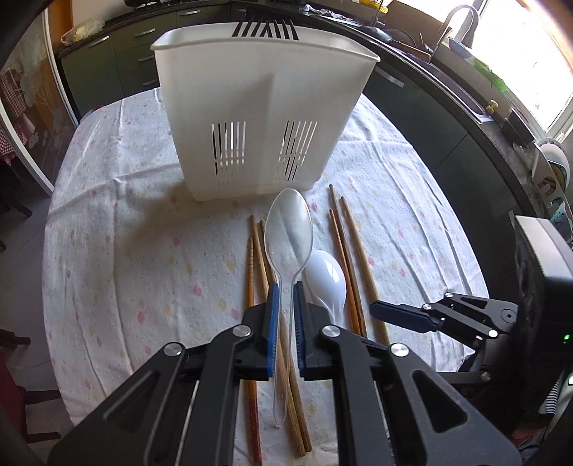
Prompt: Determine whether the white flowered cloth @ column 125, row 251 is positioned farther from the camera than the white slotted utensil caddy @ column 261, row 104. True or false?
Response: True.

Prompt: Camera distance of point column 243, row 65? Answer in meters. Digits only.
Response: 0.093

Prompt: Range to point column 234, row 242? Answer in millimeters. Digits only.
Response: 199

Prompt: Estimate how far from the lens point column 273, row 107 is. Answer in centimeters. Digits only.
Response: 12.7

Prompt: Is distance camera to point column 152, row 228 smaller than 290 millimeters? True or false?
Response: True.

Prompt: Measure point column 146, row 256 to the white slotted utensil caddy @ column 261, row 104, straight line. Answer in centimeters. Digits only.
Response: 16.2

